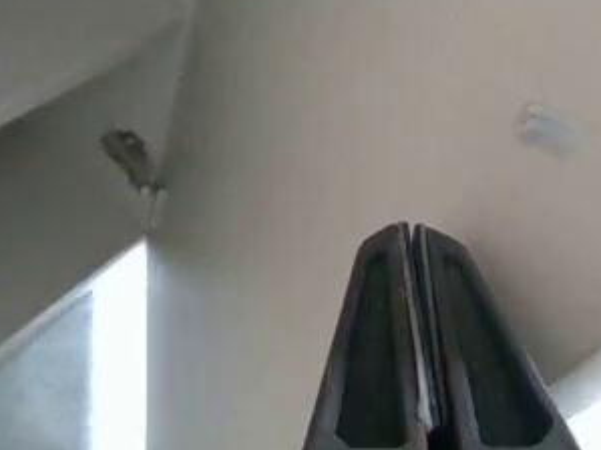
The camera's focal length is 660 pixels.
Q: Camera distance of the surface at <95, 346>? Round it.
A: 29 inches
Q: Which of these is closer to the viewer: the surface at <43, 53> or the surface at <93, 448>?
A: the surface at <43, 53>
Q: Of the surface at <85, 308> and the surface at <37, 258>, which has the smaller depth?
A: the surface at <37, 258>
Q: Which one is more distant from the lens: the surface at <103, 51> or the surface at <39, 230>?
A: the surface at <39, 230>
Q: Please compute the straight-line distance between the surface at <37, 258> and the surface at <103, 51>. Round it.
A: 10 inches
